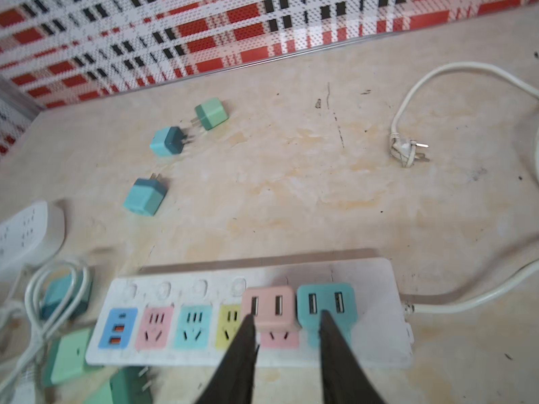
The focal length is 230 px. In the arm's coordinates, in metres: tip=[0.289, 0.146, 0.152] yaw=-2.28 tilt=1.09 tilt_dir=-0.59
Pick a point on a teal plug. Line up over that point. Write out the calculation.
Teal plug: at (327, 301)
Spot straight below the gripper: (313, 346)
Error right in the picture ≈ 0.016 m
Error up in the picture ≈ 0.021 m
Picture right, in the arm's axes = (cos(yaw), sin(yaw)) = (cos(-2.28), sin(-2.28)) = (-0.651, -0.759)
Picture up, in the arm's axes = (-sin(yaw), cos(yaw)) = (0.759, -0.651)
Move = error right × picture right + error up × picture up = 0.016 × (-0.651, -0.759) + 0.021 × (0.759, -0.651) = (0.006, -0.026) m
Goal = tip + move = (0.289, 0.146) + (0.006, -0.026) = (0.295, 0.120) m
Length of the move = √(0.006² + (-0.026)²) = 0.027 m
Lined up before the move (within 0.02 m)? 0.027 ≥ 0.02, so no
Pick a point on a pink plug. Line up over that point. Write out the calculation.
Pink plug: at (269, 307)
Spot straight below the gripper: (313, 346)
Error right in the picture ≈ -0.025 m
Error up in the picture ≈ 0.021 m
Picture right, in the arm's axes = (cos(yaw), sin(yaw)) = (cos(-2.28), sin(-2.28)) = (-0.651, -0.759)
Picture up, in the arm's axes = (-sin(yaw), cos(yaw)) = (0.759, -0.651)
Move = error right × picture right + error up × picture up = -0.025 × (-0.651, -0.759) + 0.021 × (0.759, -0.651) = (0.032, 0.005) m
Goal = tip + move = (0.289, 0.146) + (0.032, 0.005) = (0.321, 0.151) m
Length of the move = √(0.032² + 0.005²) = 0.032 m
Lined up before the move (within 0.02 m)? 0.032 ≥ 0.02, so no
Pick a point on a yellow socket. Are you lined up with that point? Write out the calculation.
Yellow socket: at (227, 327)
Spot straight below the gripper: (313, 346)
Error right in the picture ≈ -0.077 m
Error up in the picture ≈ 0.016 m
Picture right, in the arm's axes = (cos(yaw), sin(yaw)) = (cos(-2.28), sin(-2.28)) = (-0.651, -0.759)
Picture up, in the arm's axes = (-sin(yaw), cos(yaw)) = (0.759, -0.651)
Move = error right × picture right + error up × picture up = -0.077 × (-0.651, -0.759) + 0.016 × (0.759, -0.651) = (0.062, 0.048) m
Goal = tip + move = (0.289, 0.146) + (0.062, 0.048) = (0.351, 0.194) m
Length of the move = √(0.062² + 0.048²) = 0.078 m
Lined up (within 0.02 m)? 0.078 ≥ 0.02, so no
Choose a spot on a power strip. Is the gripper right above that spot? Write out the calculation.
Power strip: at (378, 278)
Spot straight below the gripper: (313, 346)
Error right in the picture ≈ 0.060 m
Error up in the picture ≈ 0.046 m
Picture right, in the arm's axes = (cos(yaw), sin(yaw)) = (cos(-2.28), sin(-2.28)) = (-0.651, -0.759)
Picture up, in the arm's axes = (-sin(yaw), cos(yaw)) = (0.759, -0.651)
Move = error right × picture right + error up × picture up = 0.060 × (-0.651, -0.759) + 0.046 × (0.759, -0.651) = (-0.004, -0.075) m
Goal = tip + move = (0.289, 0.146) + (-0.004, -0.075) = (0.285, 0.071) m
Length of the move = √((-0.004)² + (-0.075)²) = 0.075 m
Lined up (within 0.02 m)? 0.075 ≥ 0.02, so no
